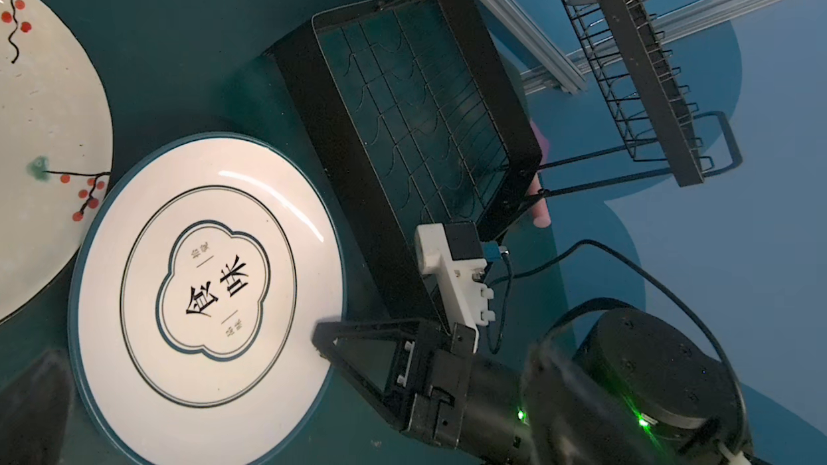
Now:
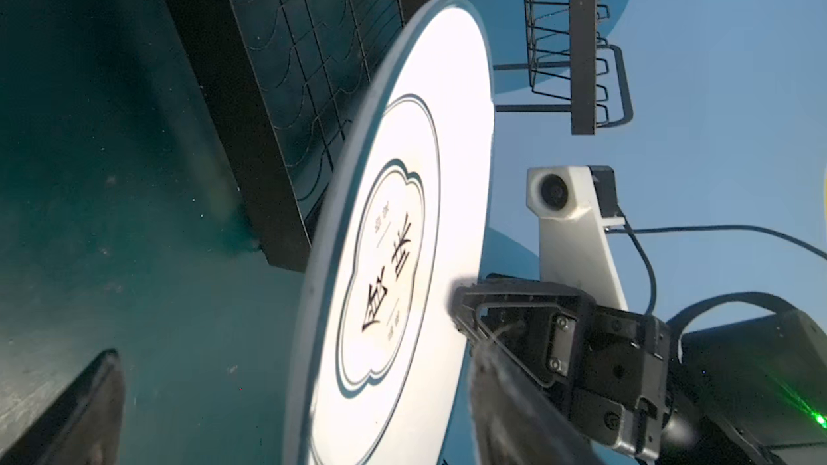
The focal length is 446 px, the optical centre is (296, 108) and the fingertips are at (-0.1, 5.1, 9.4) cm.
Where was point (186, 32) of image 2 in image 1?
[314, 133]
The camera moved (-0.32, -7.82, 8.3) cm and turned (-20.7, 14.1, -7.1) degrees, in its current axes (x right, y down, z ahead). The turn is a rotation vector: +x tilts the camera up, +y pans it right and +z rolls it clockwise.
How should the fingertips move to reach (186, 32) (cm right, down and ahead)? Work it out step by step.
Match in image 1: (314, 133)
Lens distortion: small, but non-square pixels can throw off triangulation
Depth ≈ 28.4 cm
Right of the camera ≈ -7.0 cm
Down from the camera ≈ -4.5 cm
From the fingertips = (right, down, depth) - fingertips = (-7.0, -4.5, 28.4) - (-0.1, 5.1, 9.4) = (-6.9, -9.6, 19.0) cm
Between the fingers? no
